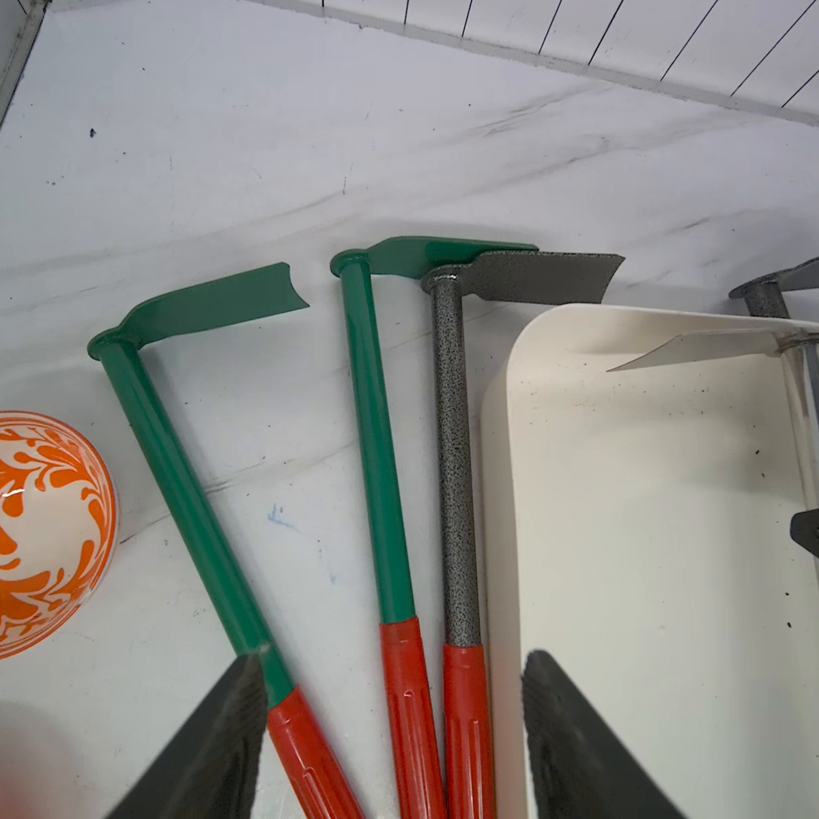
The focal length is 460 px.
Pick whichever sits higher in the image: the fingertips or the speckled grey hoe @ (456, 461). the speckled grey hoe @ (456, 461)
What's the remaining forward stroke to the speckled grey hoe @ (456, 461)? roughly 7.5 in
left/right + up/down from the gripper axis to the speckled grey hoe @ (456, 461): right by 2.1 in, down by 2.9 in
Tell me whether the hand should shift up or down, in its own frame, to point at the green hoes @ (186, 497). down
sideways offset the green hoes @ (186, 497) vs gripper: left by 4.3 in
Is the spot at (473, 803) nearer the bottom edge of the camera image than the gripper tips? yes
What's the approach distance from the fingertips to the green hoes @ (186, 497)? roughly 6.2 in
